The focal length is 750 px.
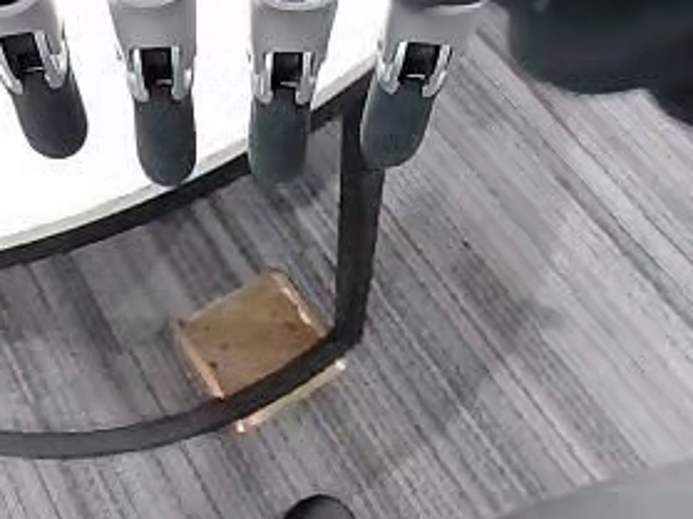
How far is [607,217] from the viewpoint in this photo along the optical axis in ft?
2.498

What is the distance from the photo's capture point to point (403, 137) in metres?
0.163

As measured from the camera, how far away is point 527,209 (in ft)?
2.505

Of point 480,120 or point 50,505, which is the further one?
point 480,120

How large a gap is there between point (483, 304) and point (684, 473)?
1.813 ft

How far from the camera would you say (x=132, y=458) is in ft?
2.091

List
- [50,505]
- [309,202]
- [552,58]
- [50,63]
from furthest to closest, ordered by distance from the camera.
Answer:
[309,202], [50,505], [50,63], [552,58]

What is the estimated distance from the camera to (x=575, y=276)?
0.731 metres

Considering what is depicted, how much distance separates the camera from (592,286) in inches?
28.65

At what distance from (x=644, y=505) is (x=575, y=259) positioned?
600 mm

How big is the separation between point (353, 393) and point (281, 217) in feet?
0.641

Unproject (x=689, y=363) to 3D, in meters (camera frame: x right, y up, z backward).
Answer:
(0.295, -0.094, -0.697)

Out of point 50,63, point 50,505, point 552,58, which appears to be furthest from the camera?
point 50,505

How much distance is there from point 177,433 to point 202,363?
0.070 metres

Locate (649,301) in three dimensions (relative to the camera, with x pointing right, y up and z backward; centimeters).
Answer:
(27.0, -4.2, -72.3)

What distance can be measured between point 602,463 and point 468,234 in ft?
0.786

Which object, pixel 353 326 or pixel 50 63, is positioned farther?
pixel 353 326

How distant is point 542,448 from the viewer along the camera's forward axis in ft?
2.149

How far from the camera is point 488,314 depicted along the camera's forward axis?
0.712m

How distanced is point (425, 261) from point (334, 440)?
195 mm

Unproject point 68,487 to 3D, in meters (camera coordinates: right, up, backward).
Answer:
(-0.246, -0.202, -0.623)

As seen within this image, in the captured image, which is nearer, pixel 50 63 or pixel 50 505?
pixel 50 63

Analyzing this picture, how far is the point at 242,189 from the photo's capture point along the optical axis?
30.25 inches
